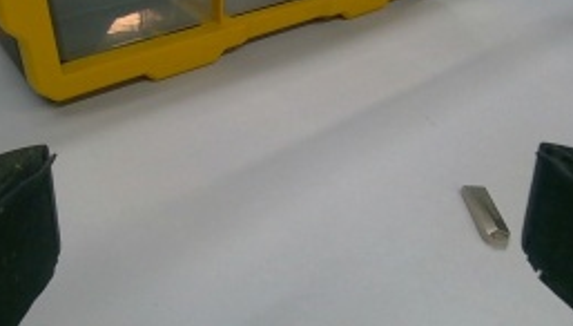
Operator: How distant is the point at 308,123 from the point at 286,126? Measure in cm.
Robot: approx. 1.4 cm
Operator: Quick sanity check: the point at 34,190 more than 10 cm out from the camera?
Robot: no
Operator: Could you estimate how far the point at 308,123 is from the camera? Measure in cm.
Robot: approx. 30.3 cm
Operator: camera to the point at 210,266 distance pls
Measure in cm.
Robot: approx. 21.5 cm
Operator: depth from camera for the point at 440,320
Measure in cm.
Robot: approx. 20.9 cm
